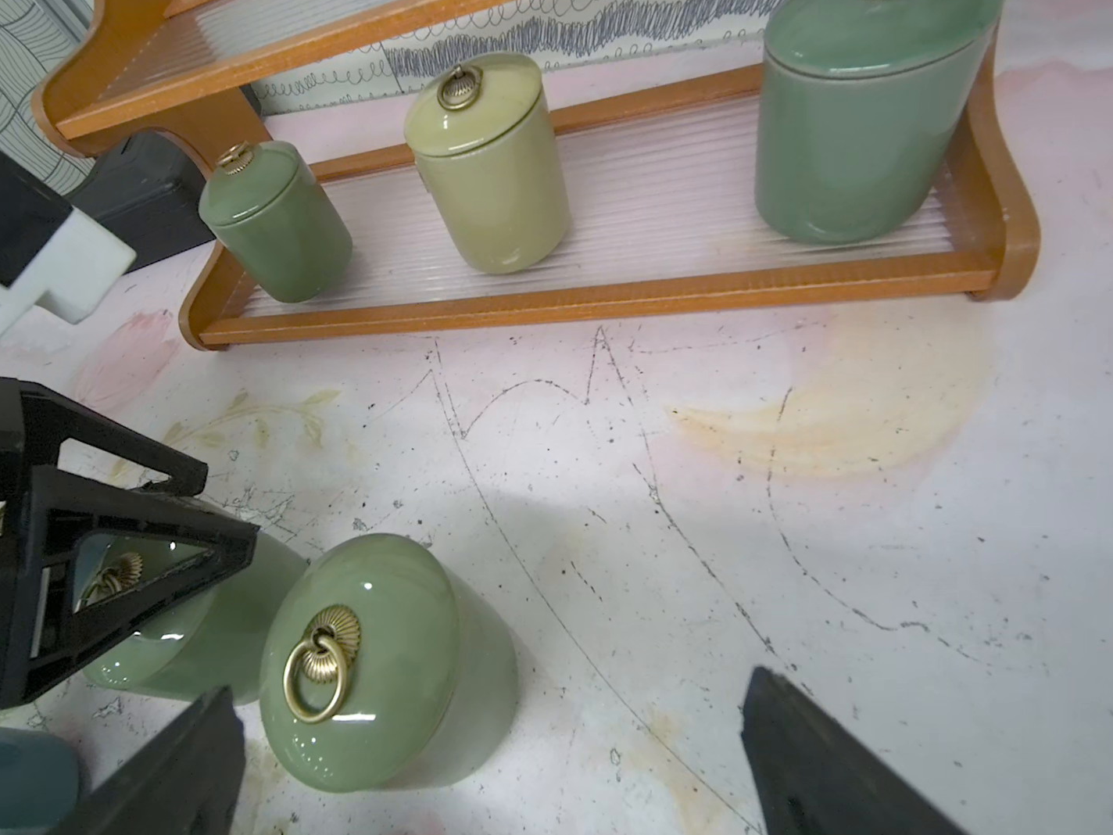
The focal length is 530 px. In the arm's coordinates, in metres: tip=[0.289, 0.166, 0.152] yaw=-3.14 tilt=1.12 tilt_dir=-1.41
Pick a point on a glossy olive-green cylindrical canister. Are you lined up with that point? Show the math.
Glossy olive-green cylindrical canister: pixel (389, 664)
Going straight down, the gripper lands at: (602, 773)
Offset right in the picture: about -0.050 m
Offset up in the picture: about 0.021 m
Picture right, in the arm's axes = (cos(yaw), sin(yaw)) = (cos(-3.14), sin(-3.14)) = (-1.000, -0.002)
Picture up, in the arm's axes = (-sin(yaw), cos(yaw)) = (0.002, -1.000)
Move = offset right * picture right + offset up * picture up = -0.050 * (-1.000, -0.002) + 0.021 * (0.002, -1.000) = (0.050, -0.021) m
New position = tip + move = (0.289, 0.166) + (0.050, -0.021) = (0.339, 0.145) m
Length of the move = sqrt(0.050^2 + (-0.021)^2) = 0.054 m
Lined up (within 0.02 m)? 0.054 >= 0.02, so no
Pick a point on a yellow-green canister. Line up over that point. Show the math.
Yellow-green canister: pixel (477, 130)
Going straight down, the gripper lands at: (602, 773)
Offset right in the picture: about -0.016 m
Offset up in the picture: about 0.244 m
Picture right, in the arm's axes = (cos(yaw), sin(yaw)) = (cos(-3.14), sin(-3.14)) = (-1.000, -0.002)
Picture up, in the arm's axes = (-sin(yaw), cos(yaw)) = (0.002, -1.000)
Move = offset right * picture right + offset up * picture up = -0.016 * (-1.000, -0.002) + 0.244 * (0.002, -1.000) = (0.016, -0.244) m
New position = tip + move = (0.289, 0.166) + (0.016, -0.244) = (0.305, -0.078) m
Length of the move = sqrt(0.016^2 + (-0.244)^2) = 0.245 m
Lined up before moving (within 0.02 m)? 0.245 >= 0.02, so no
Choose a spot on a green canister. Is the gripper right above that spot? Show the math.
Green canister: pixel (879, 38)
Going straight down, the gripper lands at: (602, 773)
Offset right in the picture: about 0.145 m
Offset up in the picture: about 0.208 m
Picture right, in the arm's axes = (cos(yaw), sin(yaw)) = (cos(-3.14), sin(-3.14)) = (-1.000, -0.002)
Picture up, in the arm's axes = (-sin(yaw), cos(yaw)) = (0.002, -1.000)
Move = offset right * picture right + offset up * picture up = 0.145 * (-1.000, -0.002) + 0.208 * (0.002, -1.000) = (-0.145, -0.208) m
New position = tip + move = (0.289, 0.166) + (-0.145, -0.208) = (0.144, -0.042) m
Length of the move = sqrt((-0.145)^2 + (-0.208)^2) = 0.254 m
Lined up (within 0.02 m)? 0.254 >= 0.02, so no
